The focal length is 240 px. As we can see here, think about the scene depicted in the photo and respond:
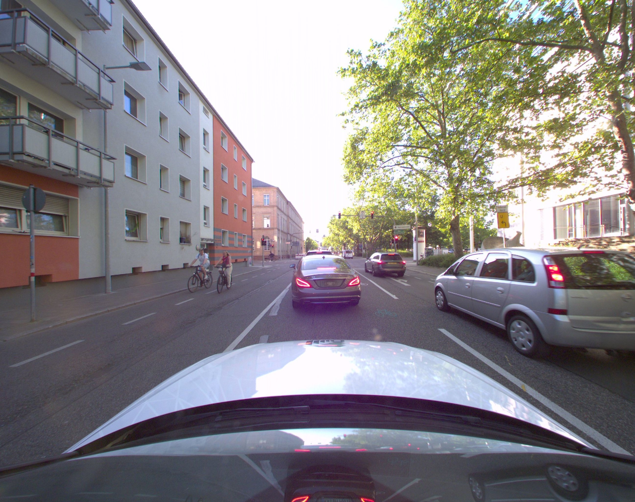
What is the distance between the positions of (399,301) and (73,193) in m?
11.4

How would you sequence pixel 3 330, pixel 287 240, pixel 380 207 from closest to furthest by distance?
pixel 3 330, pixel 380 207, pixel 287 240

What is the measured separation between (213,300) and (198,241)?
31.4ft

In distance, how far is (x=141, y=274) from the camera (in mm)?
11237

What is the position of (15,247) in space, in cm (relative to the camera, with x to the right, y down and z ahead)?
(-842, -6, 653)

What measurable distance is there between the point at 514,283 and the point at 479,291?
84cm

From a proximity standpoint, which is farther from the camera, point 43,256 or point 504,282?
point 43,256

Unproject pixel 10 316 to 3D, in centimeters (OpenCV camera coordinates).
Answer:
(-786, 167, 599)

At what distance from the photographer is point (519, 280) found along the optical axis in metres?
3.69

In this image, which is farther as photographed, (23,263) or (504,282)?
(23,263)

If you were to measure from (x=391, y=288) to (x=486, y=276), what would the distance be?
5.39 meters

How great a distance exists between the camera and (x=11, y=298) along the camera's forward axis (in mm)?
6570

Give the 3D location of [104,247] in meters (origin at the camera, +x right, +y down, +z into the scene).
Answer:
(-8.38, -0.06, 9.17)

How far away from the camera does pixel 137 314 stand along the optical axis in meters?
6.47

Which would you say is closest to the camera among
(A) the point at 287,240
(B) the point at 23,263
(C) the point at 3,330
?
(C) the point at 3,330

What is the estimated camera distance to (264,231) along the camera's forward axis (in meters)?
44.7

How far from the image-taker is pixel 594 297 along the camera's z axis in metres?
2.90

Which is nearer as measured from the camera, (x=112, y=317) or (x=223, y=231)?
(x=112, y=317)

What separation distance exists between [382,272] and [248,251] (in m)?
17.0

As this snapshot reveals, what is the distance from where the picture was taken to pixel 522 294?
11.5ft

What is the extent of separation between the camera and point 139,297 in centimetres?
847

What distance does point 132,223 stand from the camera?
1132 centimetres

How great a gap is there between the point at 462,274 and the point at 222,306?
257 inches
